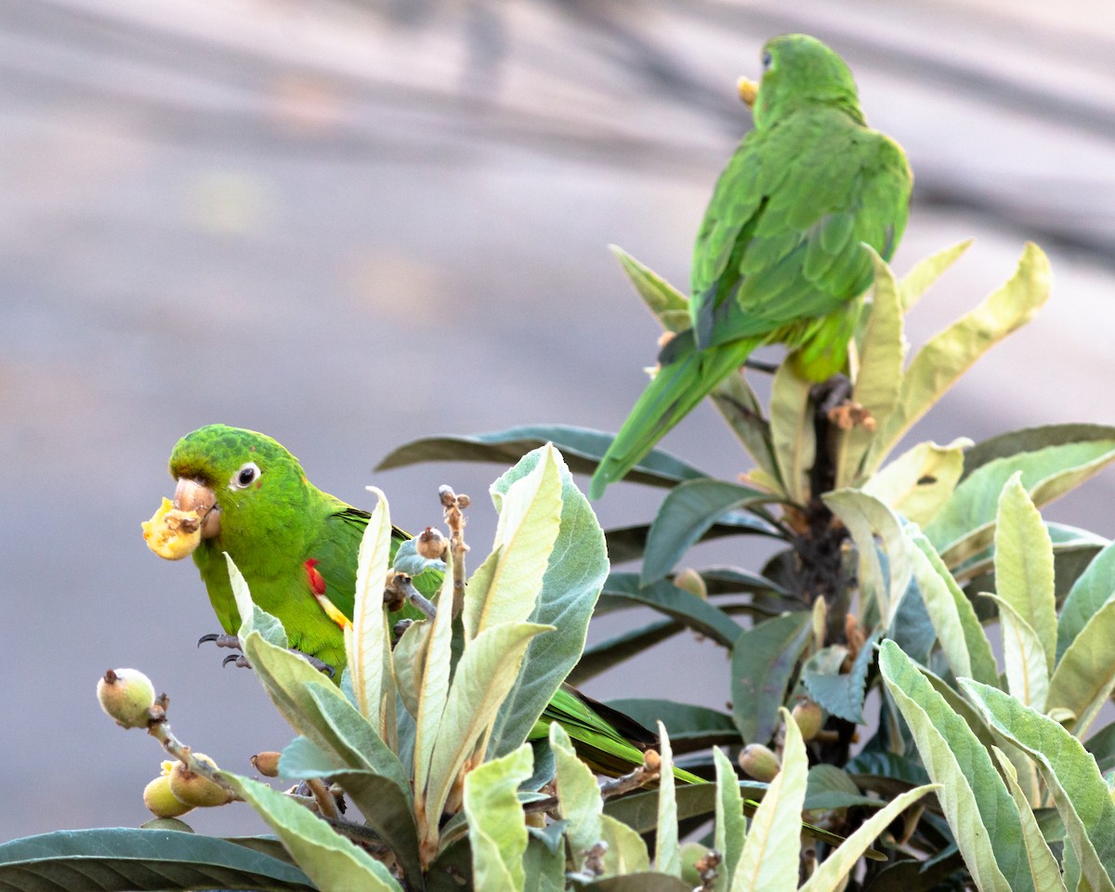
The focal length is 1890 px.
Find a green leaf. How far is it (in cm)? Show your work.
Location: (534, 439)
Edges: (391, 452), (706, 474)
Span in the image = √((706 - 391)² + (474 - 452)²) = 316 px
Physical span ≈ 15.8 cm
Distance = focal length · physical span / span in the image = 1890 · 15.8 / 316 = 94.5 cm
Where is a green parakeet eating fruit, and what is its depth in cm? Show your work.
Location: (318, 568)
Edges: (171, 474), (697, 777)
Span in the image = √((697 - 171)² + (777 - 474)²) = 607 px
Physical span ≈ 27.4 cm
Distance = focal length · physical span / span in the image = 1890 · 27.4 / 607 = 85.3 cm
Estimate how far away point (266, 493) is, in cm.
84.8
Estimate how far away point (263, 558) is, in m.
0.87
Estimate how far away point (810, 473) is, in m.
0.94
